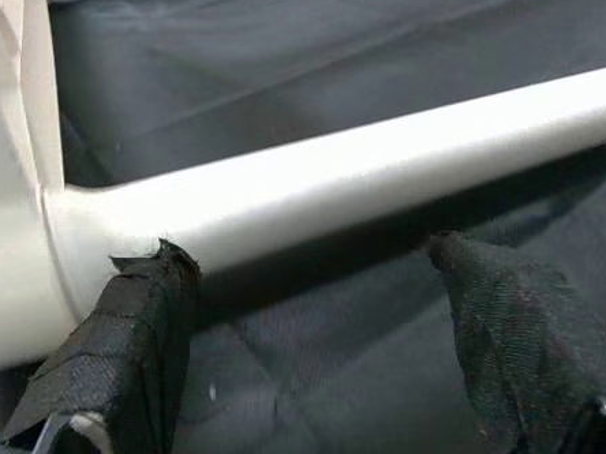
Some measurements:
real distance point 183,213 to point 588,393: 5in
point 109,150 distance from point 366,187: 7in
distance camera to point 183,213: 6in
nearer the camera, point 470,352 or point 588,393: point 588,393
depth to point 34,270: 6in
